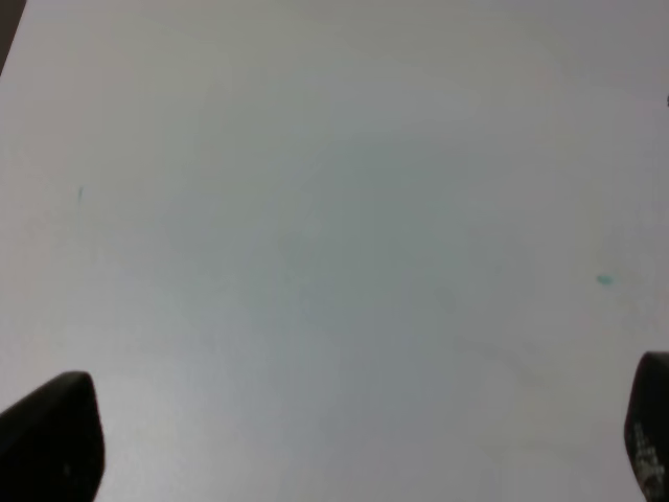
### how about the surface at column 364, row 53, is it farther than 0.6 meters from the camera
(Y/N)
N

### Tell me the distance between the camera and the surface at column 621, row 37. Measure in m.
0.501

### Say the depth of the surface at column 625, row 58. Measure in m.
0.489

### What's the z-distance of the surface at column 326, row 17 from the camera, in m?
0.511

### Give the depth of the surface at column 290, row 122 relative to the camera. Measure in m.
0.453

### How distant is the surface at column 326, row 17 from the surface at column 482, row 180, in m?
0.193

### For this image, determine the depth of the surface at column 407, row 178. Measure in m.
0.429

